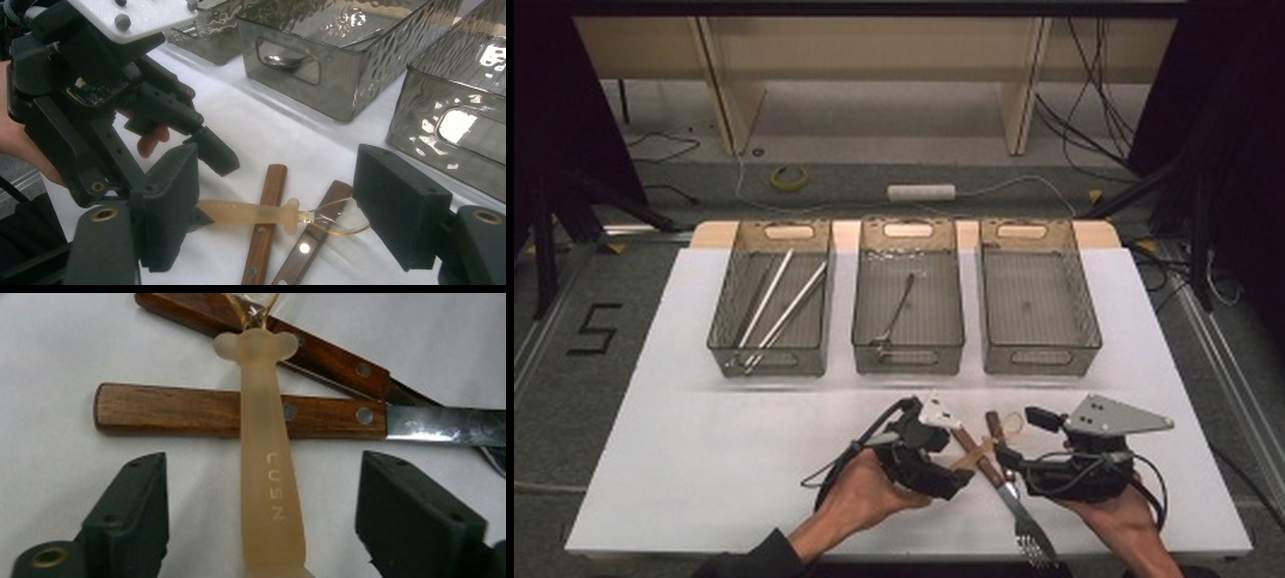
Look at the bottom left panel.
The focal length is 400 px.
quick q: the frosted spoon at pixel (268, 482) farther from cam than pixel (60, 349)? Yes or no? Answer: No.
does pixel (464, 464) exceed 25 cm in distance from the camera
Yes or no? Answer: No.
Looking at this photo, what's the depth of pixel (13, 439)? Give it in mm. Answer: 124 mm.
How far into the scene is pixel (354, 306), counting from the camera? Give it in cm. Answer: 17.7 cm.
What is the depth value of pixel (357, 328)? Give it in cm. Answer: 17.2 cm.
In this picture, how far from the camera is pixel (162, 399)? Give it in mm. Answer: 129 mm.
